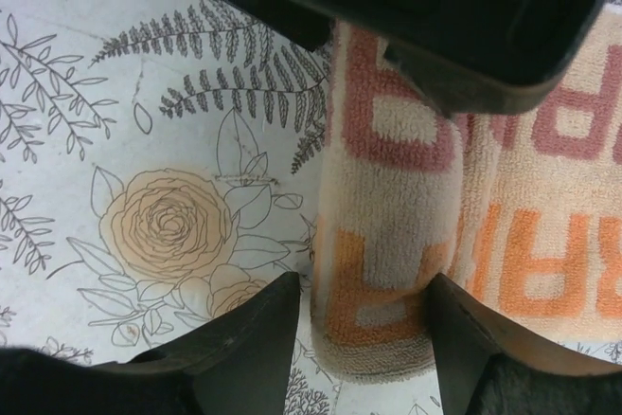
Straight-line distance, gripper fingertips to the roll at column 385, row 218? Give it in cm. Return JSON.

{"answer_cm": 3.8}

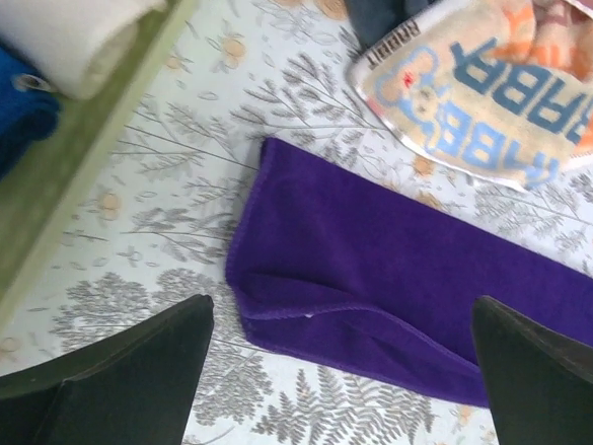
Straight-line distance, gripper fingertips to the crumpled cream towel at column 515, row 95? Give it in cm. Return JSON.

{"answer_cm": 30.2}

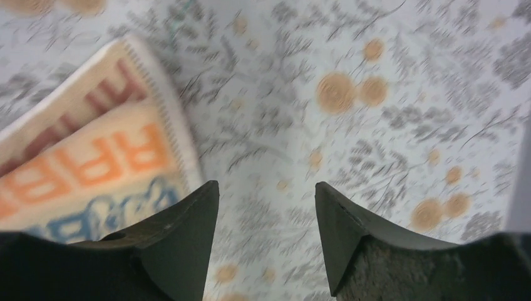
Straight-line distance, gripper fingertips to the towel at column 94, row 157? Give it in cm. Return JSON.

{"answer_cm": 16.2}

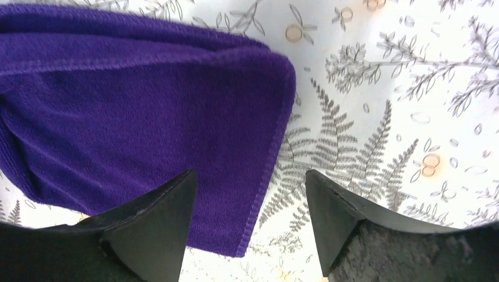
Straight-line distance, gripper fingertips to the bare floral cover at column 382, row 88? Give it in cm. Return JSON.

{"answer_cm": 8.7}

